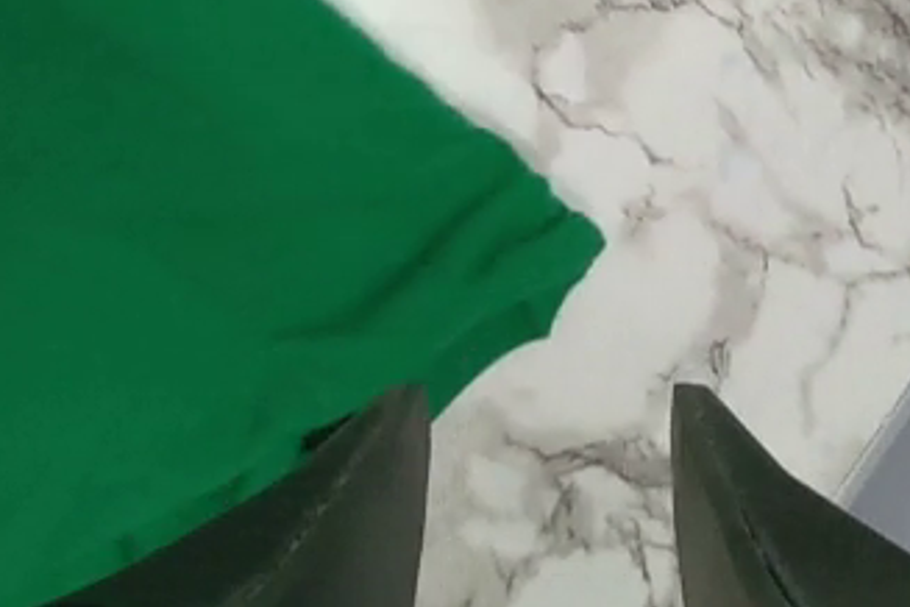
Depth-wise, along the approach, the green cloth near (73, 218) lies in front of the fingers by 9.8 centimeters.
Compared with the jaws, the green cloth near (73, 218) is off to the left.
